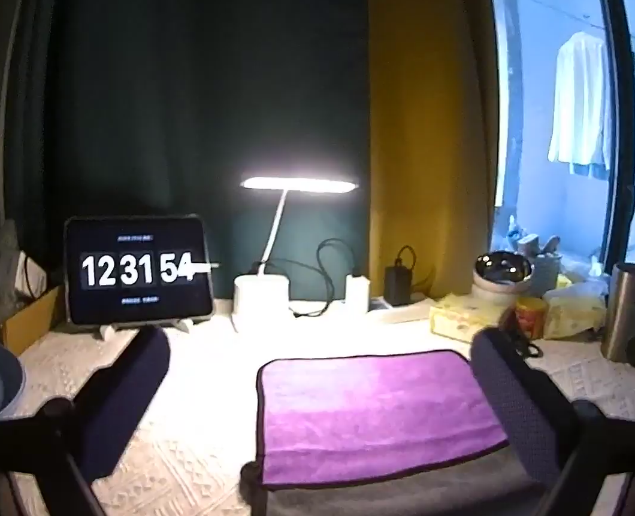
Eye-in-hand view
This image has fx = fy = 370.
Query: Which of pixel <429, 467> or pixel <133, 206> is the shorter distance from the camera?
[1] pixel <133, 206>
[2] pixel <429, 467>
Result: 2
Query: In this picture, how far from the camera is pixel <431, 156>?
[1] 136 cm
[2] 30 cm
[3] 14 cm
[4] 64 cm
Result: 4
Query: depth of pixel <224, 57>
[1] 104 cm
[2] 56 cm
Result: 2
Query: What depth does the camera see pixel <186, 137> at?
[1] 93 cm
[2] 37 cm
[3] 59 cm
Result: 3
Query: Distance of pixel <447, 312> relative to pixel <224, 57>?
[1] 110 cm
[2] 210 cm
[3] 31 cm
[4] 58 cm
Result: 4
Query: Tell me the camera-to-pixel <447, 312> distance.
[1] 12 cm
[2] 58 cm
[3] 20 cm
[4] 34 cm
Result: 2
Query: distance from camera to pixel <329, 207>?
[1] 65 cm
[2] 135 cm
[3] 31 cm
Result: 1
